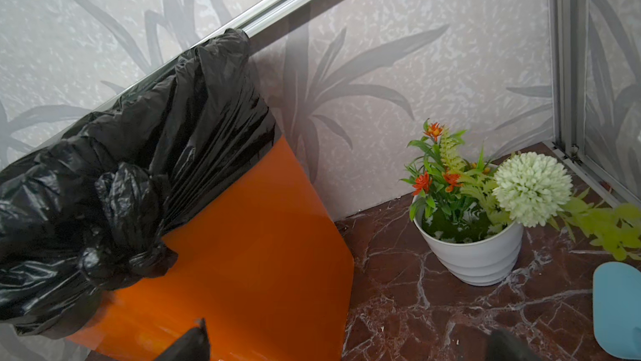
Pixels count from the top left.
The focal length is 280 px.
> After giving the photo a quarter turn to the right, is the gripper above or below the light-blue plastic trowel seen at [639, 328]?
Above.
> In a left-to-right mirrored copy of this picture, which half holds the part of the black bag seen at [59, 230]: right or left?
Right.
